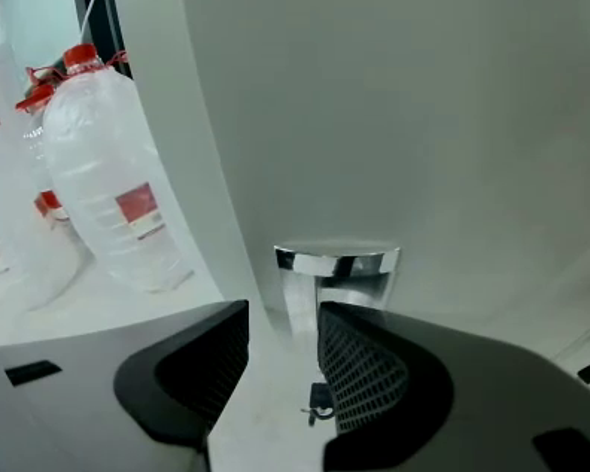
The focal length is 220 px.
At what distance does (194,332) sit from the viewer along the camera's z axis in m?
0.075

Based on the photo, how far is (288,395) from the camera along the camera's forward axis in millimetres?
315

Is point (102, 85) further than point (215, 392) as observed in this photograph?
Yes

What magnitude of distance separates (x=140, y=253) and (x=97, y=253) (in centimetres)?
11.0

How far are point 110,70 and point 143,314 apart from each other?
0.485 metres

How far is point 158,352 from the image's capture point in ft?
0.189

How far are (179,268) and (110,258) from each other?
0.495 ft

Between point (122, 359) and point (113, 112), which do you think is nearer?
point (122, 359)

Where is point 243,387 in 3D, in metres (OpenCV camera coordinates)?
(-0.077, 0.242, 0.329)

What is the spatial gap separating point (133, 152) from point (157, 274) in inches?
10.65

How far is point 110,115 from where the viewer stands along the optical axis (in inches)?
9.82

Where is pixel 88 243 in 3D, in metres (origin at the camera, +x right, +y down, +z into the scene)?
(-0.428, 0.035, 0.375)

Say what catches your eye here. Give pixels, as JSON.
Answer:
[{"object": "locker door", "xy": [455, 29]}]

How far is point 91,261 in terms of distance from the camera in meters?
0.560

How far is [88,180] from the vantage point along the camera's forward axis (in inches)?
11.26

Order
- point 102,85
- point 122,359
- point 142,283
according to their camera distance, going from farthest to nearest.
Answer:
point 142,283 → point 102,85 → point 122,359

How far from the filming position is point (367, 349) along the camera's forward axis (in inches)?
3.02

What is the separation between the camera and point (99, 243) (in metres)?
0.373
